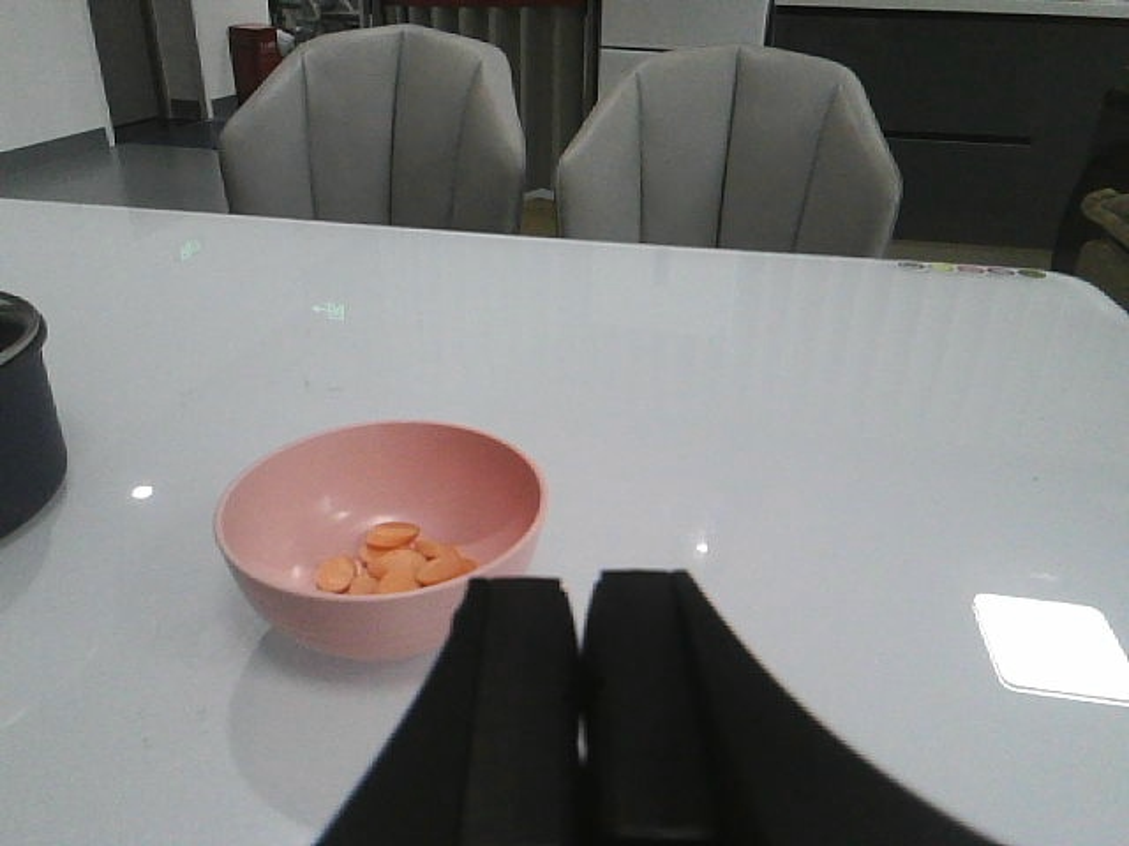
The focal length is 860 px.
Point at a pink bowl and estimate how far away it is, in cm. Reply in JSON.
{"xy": [304, 503], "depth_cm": 39.8}
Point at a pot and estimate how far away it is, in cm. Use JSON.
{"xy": [32, 450], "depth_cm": 42.7}
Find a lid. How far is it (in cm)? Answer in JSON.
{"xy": [22, 321], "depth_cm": 43.9}
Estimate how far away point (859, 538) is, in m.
0.441
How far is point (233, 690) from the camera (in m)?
0.341
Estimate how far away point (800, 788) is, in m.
0.074
